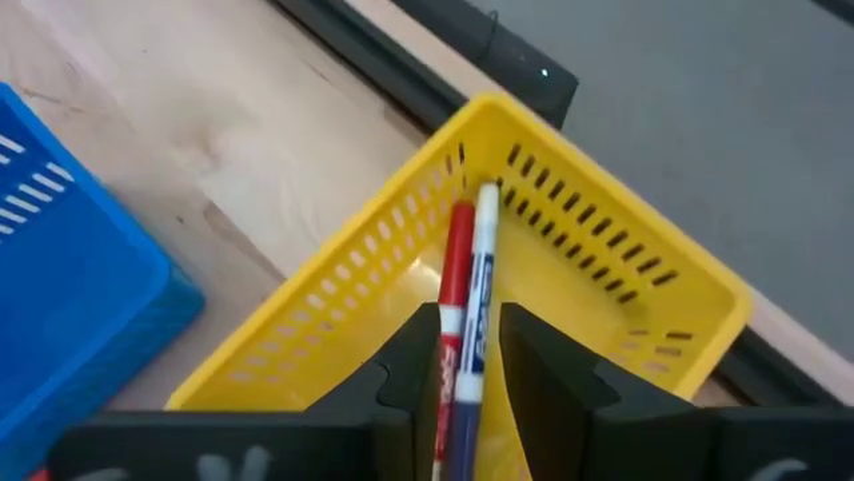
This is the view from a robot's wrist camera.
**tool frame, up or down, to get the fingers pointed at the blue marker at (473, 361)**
down

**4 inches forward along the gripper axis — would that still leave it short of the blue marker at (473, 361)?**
no

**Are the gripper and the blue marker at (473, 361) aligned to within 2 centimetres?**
no

